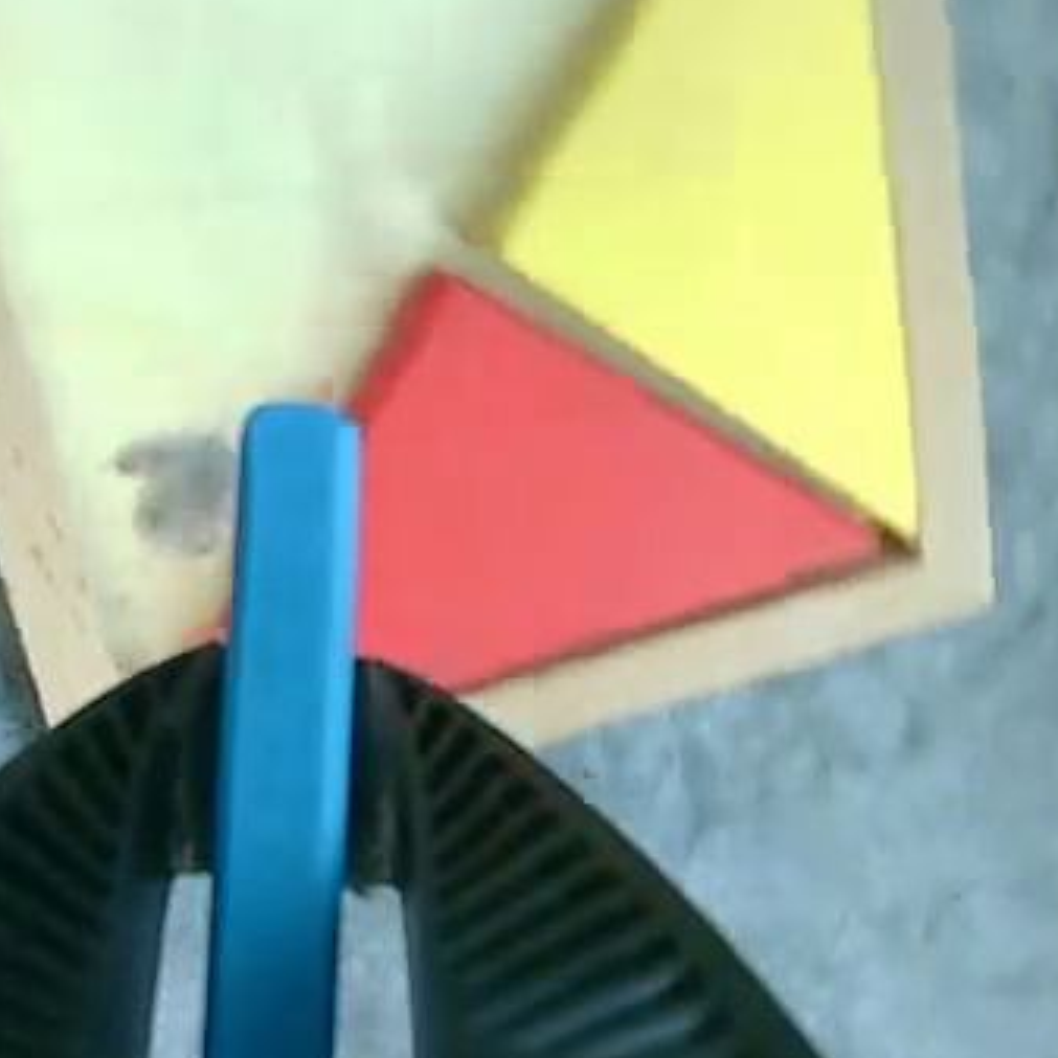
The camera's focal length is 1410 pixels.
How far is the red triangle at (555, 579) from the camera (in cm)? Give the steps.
Actual size ≈ 4.1 cm
Edges: (497, 680), (661, 398)
Size in the image = sqrt((661 - 497)^2 + (680 - 398)^2) = 326 px
Depth = focal length * actual size / size in the image = 1410 * 4.1 / 326 = 17.7 cm
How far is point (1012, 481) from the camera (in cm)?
20.0
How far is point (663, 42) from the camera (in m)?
0.16
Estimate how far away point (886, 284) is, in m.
0.18
